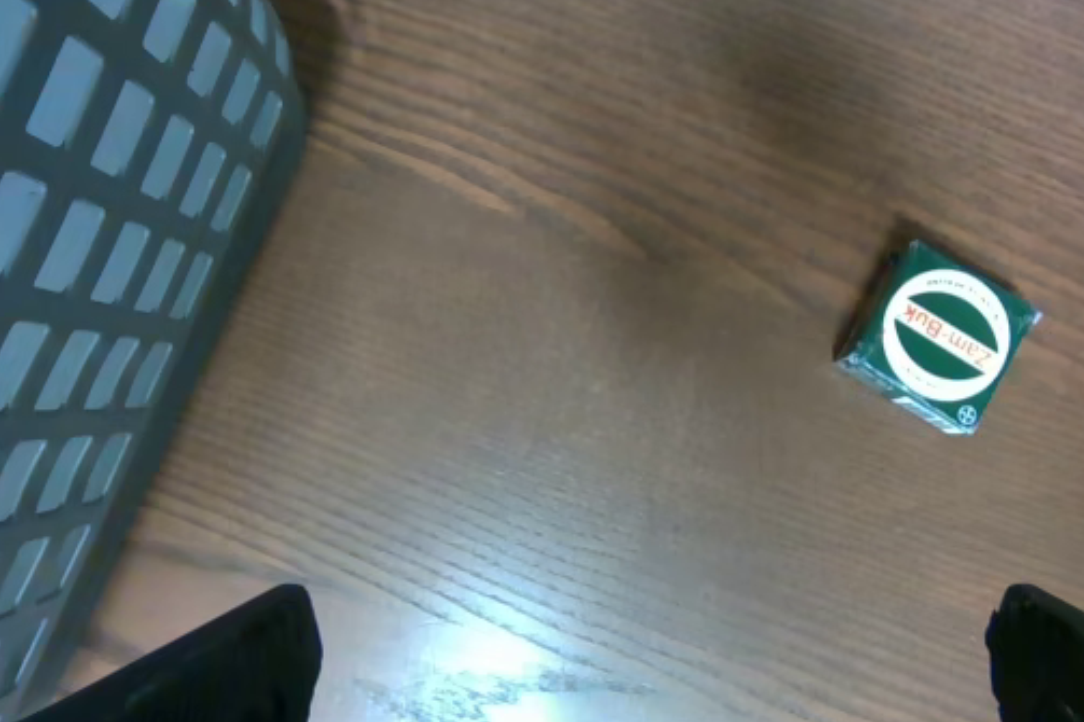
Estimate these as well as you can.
(1) How far away from the viewer does the small dark green square pack sit?
Solution: 29.9 cm
(2) How much jaw opening does the small dark green square pack require?
Solution: 6.4 cm
